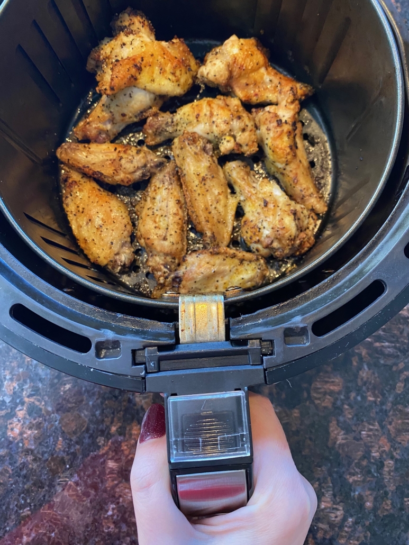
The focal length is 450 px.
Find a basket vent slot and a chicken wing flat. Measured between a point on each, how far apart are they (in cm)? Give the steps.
Basket vent slot: pixel (50, 329), depth: about 21.0 cm
Chicken wing flat: pixel (163, 224), depth: about 27.6 cm
Difference across the image: about 7.3 cm
Depth difference = 27.6 - 21.0 = 6.6 cm
Distance = sqrt(difference across the image^2 + depth difference^2) = sqrt(7.3^2 + 6.6^2) = 9.8 cm
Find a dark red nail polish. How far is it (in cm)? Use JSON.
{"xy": [153, 423], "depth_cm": 21.5}
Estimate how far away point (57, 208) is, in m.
0.29
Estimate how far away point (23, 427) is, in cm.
27.3
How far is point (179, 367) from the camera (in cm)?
18.7
